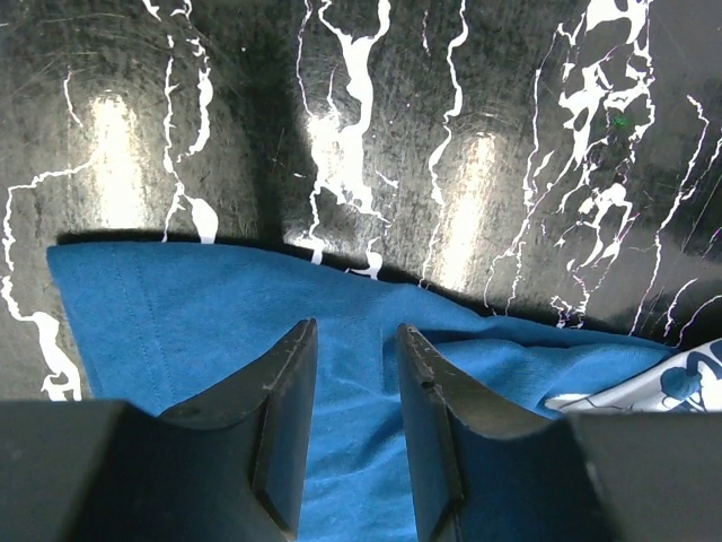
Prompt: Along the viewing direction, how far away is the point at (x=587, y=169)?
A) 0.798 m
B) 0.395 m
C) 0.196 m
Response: C) 0.196 m

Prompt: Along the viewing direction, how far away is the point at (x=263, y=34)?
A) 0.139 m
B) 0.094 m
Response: A) 0.139 m

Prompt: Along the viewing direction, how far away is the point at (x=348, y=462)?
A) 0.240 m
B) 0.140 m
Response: A) 0.240 m

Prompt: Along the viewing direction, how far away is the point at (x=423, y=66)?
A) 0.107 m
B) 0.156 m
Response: B) 0.156 m

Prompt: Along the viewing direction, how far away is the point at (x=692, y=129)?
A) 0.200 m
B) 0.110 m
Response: A) 0.200 m

